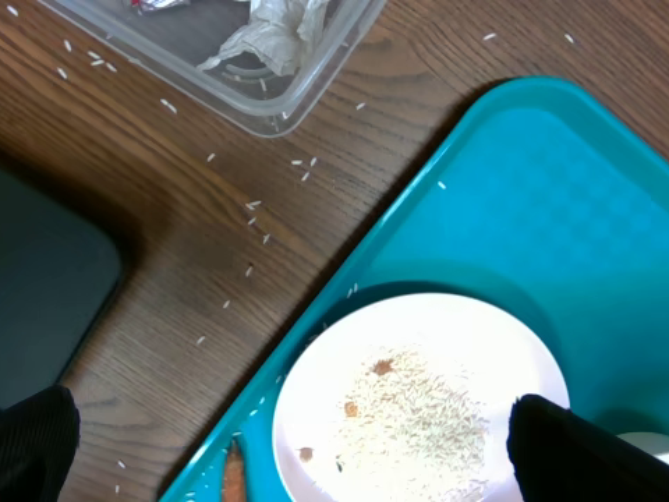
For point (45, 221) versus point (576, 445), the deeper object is point (45, 221).
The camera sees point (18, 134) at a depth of 25.0 cm.
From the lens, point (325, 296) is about 27.6 cm away.
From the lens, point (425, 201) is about 27.9 cm away.
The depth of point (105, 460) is 29.7 cm.
